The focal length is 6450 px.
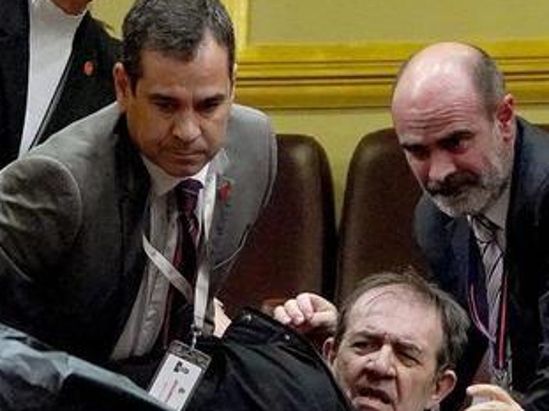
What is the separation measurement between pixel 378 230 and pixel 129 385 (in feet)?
15.6

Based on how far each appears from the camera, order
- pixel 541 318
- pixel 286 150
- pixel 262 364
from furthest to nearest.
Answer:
pixel 286 150, pixel 541 318, pixel 262 364

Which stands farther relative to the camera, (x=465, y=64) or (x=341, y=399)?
(x=465, y=64)

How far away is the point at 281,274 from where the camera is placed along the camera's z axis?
11844 mm

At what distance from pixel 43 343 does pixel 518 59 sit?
15.9ft

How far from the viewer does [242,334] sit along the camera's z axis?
8.40 metres

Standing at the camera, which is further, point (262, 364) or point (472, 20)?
point (472, 20)

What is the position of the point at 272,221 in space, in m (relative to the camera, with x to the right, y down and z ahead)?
(0.00, 0.03, 11.94)

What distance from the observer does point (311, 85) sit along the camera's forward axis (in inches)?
505

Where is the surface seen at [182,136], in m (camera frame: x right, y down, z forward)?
(-0.12, -0.09, 8.31)

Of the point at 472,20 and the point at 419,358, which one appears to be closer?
the point at 419,358

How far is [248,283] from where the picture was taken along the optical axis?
11.8 metres

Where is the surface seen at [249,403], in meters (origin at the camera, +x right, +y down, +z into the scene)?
(-0.03, 0.25, 8.13)

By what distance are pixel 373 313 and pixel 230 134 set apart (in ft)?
1.38

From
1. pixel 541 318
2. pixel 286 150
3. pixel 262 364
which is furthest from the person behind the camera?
pixel 286 150

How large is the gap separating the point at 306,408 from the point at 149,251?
310 millimetres

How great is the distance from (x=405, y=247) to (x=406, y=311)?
255 centimetres

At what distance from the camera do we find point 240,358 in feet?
27.0

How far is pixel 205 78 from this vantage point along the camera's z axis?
27.4ft

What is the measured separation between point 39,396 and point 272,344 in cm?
136

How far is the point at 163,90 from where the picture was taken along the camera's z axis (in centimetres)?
831

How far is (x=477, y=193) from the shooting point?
9972 millimetres

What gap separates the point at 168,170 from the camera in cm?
838
